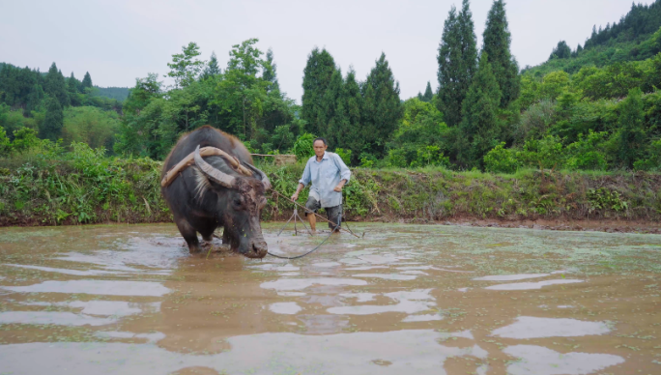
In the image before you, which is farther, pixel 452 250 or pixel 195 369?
pixel 452 250

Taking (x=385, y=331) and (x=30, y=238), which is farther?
(x=30, y=238)

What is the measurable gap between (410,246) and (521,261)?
4.88 ft

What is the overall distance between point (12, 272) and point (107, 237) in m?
2.92

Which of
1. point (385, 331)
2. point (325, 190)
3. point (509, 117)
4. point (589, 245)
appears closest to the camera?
point (385, 331)

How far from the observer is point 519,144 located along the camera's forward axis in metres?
20.2

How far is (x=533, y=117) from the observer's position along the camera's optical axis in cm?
2012

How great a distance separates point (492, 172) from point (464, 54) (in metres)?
14.3

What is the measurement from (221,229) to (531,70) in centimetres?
6653

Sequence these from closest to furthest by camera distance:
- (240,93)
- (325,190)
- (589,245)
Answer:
1. (589,245)
2. (325,190)
3. (240,93)

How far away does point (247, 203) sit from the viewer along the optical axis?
4.41 m

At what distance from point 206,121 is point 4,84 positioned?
228 ft

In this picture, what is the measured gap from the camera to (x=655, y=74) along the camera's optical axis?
2005cm

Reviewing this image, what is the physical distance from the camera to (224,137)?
5957mm

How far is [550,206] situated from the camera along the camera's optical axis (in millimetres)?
10961

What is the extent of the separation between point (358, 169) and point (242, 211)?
7301 millimetres

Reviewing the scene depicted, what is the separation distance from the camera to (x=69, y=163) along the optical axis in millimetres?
9188

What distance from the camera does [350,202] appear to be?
10.7m

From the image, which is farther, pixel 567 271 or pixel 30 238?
pixel 30 238

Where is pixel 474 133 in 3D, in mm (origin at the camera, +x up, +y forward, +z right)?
(2633, 20703, 7092)

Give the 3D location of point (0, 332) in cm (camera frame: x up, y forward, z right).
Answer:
(-77, 223, -175)

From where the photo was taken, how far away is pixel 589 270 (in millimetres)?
3994

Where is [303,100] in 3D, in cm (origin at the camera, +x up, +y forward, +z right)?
(686, 3306, -208)
